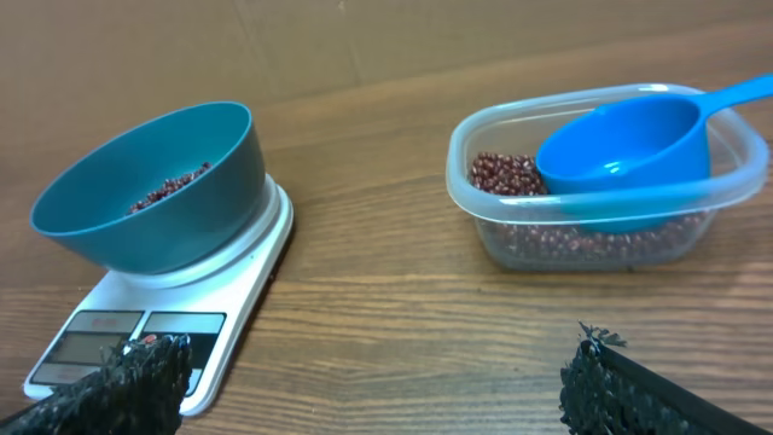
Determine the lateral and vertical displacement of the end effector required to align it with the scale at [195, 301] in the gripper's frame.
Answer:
Move the gripper 0.136 metres to the left and 0.101 metres down.
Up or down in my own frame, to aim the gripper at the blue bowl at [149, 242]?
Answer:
Move down.
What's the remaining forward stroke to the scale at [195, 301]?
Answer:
It's 0.156 metres.
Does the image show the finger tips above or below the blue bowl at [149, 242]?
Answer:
In the image, the finger tips are below the blue bowl at [149, 242].
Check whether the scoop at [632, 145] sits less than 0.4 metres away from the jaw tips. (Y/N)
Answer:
Y
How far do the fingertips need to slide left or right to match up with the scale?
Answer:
It's 0.136 metres to the left.
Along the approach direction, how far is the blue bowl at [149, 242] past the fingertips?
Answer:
Roughly 0.145 metres.
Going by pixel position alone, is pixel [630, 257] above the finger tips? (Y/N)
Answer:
Y.
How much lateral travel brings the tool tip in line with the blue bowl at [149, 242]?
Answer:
Estimate: 0.150 metres to the left.
